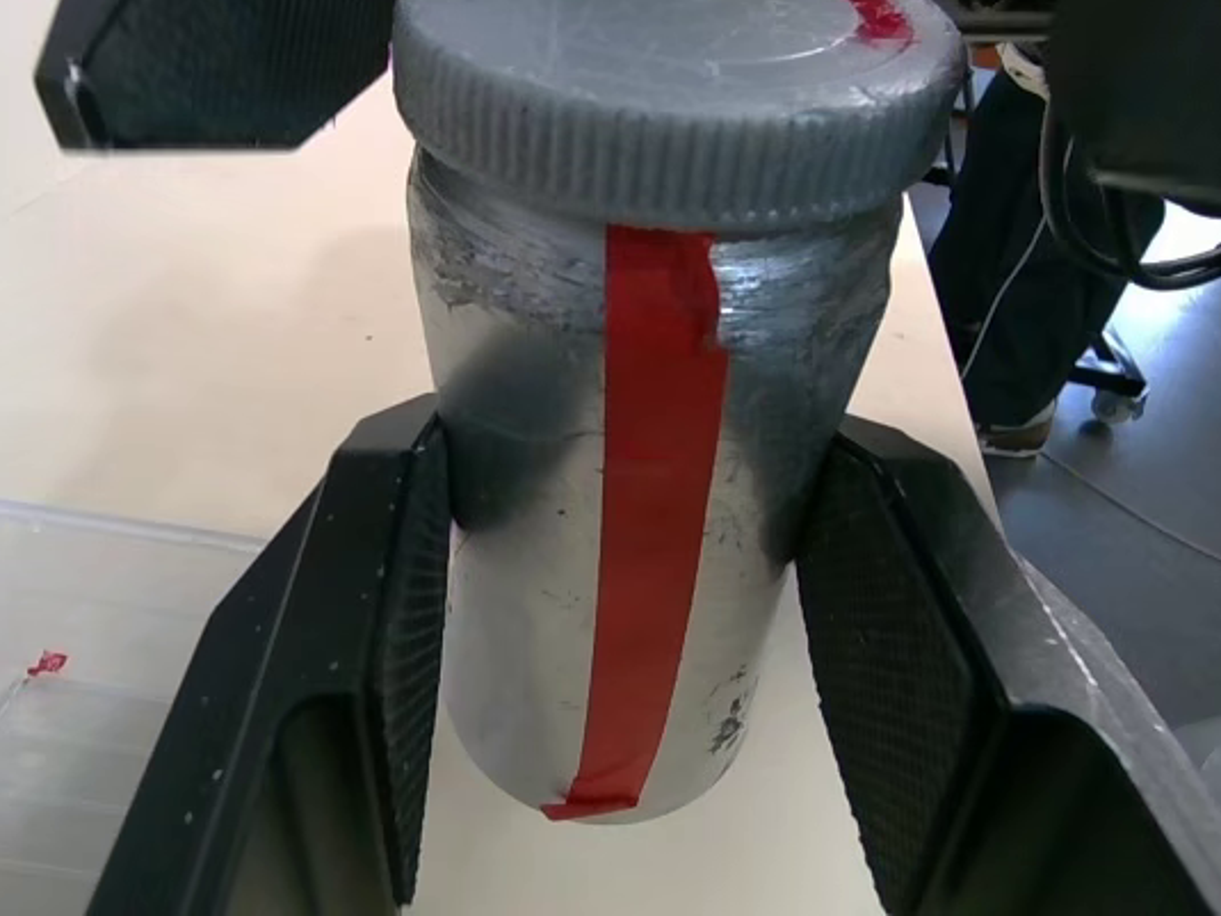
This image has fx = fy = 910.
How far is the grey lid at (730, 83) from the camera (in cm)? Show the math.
True span ≈ 4.1 cm
Endpoints: (396, 59), (952, 99)
Span in the image = √((952 - 396)² + (99 - 59)²) = 557 px
Distance = focal length × true span / span in the image = 910 × 4.1 / 557 = 6.7 cm
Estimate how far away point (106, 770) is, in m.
0.171
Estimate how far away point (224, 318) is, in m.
0.297
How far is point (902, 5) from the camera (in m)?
0.076
